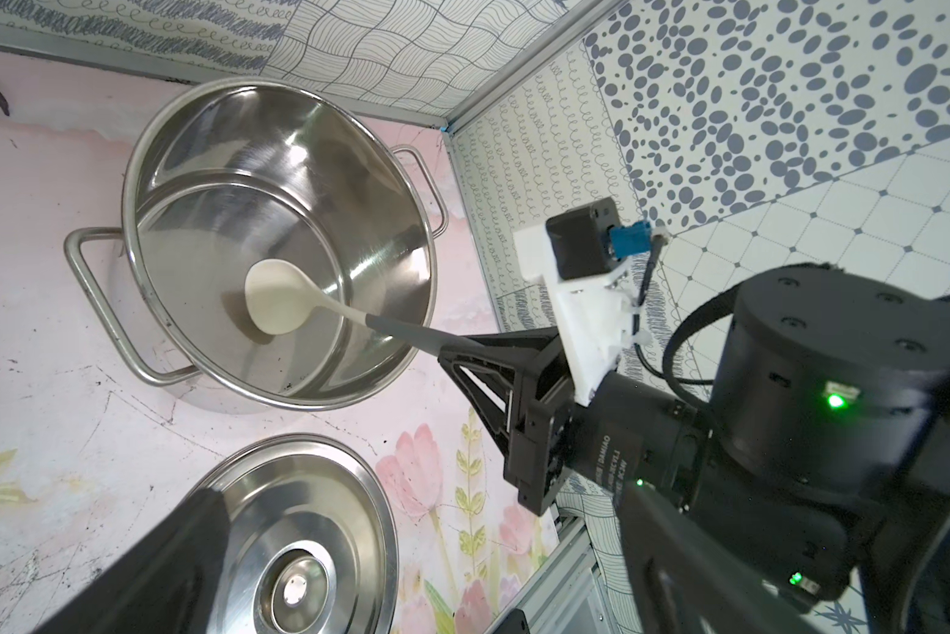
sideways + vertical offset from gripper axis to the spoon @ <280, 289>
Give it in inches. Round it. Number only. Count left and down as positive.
[6, 5]
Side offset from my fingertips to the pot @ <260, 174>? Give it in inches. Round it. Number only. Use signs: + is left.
7
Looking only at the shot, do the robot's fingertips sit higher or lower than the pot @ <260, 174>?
lower
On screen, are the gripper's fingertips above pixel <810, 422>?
no
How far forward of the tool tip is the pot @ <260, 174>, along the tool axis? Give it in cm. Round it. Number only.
41
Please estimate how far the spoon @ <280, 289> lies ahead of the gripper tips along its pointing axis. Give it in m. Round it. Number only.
0.32
